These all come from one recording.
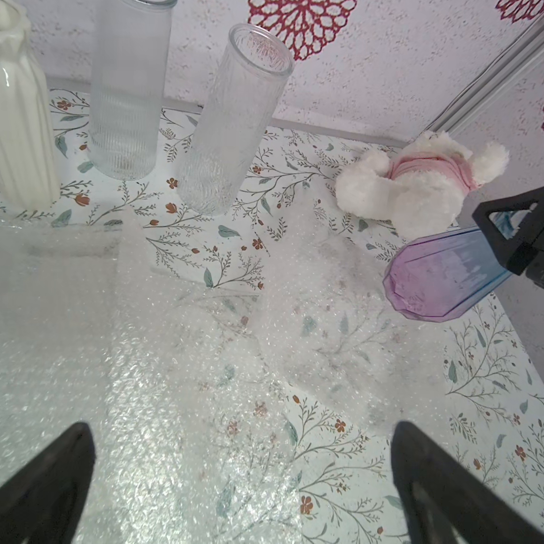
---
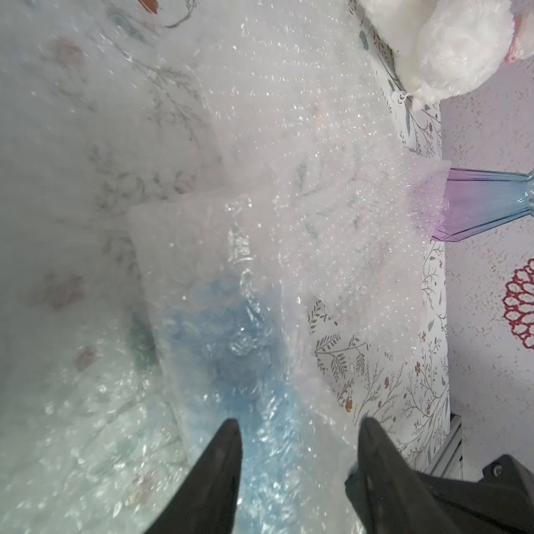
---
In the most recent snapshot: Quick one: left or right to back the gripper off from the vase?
left
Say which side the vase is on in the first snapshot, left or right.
left
